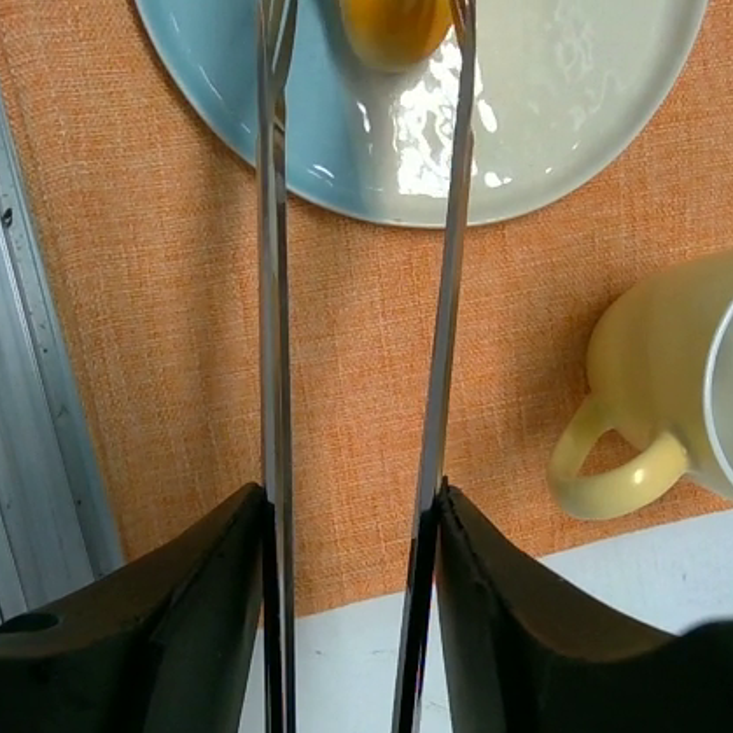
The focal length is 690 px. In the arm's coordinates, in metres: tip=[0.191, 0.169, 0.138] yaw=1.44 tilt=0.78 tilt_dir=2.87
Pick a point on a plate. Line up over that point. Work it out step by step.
Plate: at (576, 67)
Where the gripper would land: (322, 430)
Gap right in the image: about 0.093 m
Gap up in the image: about 0.136 m
Image right, in the arm's axes = (cos(yaw), sin(yaw)) = (cos(1.44), sin(1.44)) = (0.130, 0.991)
Image up, in the arm's axes = (-sin(yaw), cos(yaw)) = (-0.991, 0.130)
Move = gap right * image right + gap up * image up = 0.093 * (0.130, 0.991) + 0.136 * (-0.991, 0.130) = (-0.123, 0.110) m
Goal = tip + move = (0.191, 0.169) + (-0.123, 0.110) = (0.068, 0.279) m
Length of the move = sqrt((-0.123)^2 + 0.110^2) = 0.165 m
Lined up before moving (within 0.02 m)? 0.165 >= 0.02, so no
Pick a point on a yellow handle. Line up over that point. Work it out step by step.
Yellow handle: at (614, 492)
Where the gripper would land: (322, 430)
Gap right in the image: about 0.077 m
Gap up in the image: about -0.007 m
Image right, in the arm's axes = (cos(yaw), sin(yaw)) = (cos(1.44), sin(1.44)) = (0.130, 0.991)
Image up, in the arm's axes = (-sin(yaw), cos(yaw)) = (-0.991, 0.130)
Move = gap right * image right + gap up * image up = 0.077 * (0.130, 0.991) + (-0.007) * (-0.991, 0.130) = (0.017, 0.075) m
Goal = tip + move = (0.191, 0.169) + (0.017, 0.075) = (0.208, 0.244) m
Length of the move = sqrt(0.017^2 + 0.075^2) = 0.077 m
Lined up before moving (within 0.02 m)? 0.077 >= 0.02, so no
